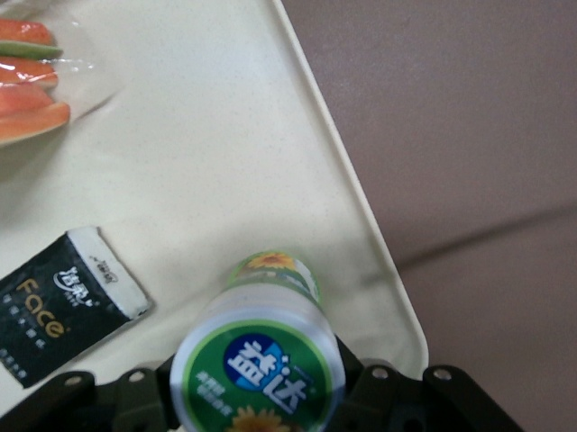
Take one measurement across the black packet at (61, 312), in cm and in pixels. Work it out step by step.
True span: about 5.2 cm
Opposite edges: (25, 263), (88, 348)
Apparent span = sqrt((88 - 25)^2 + (348 - 263)^2) = 106 px
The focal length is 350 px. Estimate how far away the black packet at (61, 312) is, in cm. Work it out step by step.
Distance from the camera = focal length * true span / apparent span = 350 * 5.2 / 106 = 17.2 cm
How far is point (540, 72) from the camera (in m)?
0.165
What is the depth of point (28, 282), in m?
0.167
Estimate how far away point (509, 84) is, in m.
0.167
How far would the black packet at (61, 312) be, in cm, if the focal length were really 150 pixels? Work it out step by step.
Distance from the camera = focal length * true span / apparent span = 150 * 5.2 / 106 = 7.4 cm
